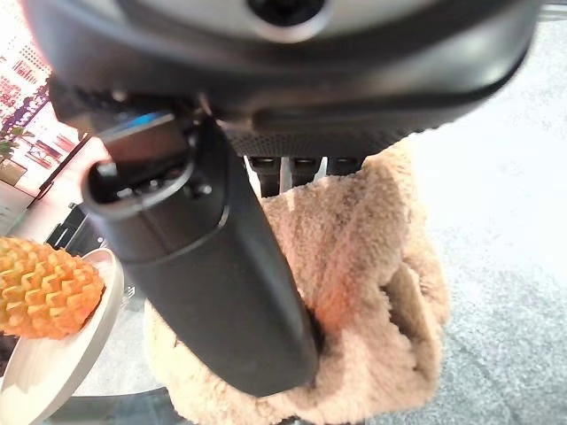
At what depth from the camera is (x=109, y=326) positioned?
0.283m

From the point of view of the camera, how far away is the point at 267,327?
3.25 inches

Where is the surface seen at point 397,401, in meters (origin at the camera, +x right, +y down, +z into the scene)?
(0.041, 0.064, 0.094)

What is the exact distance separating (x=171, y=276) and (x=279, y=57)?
0.051m

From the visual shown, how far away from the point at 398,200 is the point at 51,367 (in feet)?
1.284

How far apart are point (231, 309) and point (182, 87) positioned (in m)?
0.056

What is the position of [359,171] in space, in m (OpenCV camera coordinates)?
(0.029, -0.019, 0.101)

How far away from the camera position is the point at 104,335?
0.276 m

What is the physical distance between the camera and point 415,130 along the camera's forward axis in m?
0.061

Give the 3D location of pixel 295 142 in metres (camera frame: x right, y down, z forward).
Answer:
(0.004, -0.021, 0.072)

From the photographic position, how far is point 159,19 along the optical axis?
0.127 ft

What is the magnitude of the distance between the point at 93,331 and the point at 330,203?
292 mm

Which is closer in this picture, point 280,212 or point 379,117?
point 379,117

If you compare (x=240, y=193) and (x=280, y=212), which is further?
(x=280, y=212)

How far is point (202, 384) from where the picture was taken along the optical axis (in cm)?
11.5

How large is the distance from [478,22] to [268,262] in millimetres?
63

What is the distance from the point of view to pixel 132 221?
0.053 m

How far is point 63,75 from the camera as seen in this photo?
46mm

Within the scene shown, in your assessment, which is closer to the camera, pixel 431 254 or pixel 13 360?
pixel 431 254

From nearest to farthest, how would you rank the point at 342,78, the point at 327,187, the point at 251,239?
the point at 342,78 < the point at 251,239 < the point at 327,187

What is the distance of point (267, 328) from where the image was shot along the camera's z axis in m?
0.083

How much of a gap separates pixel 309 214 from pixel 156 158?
6.3 cm

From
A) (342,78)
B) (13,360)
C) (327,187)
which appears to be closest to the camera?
(342,78)
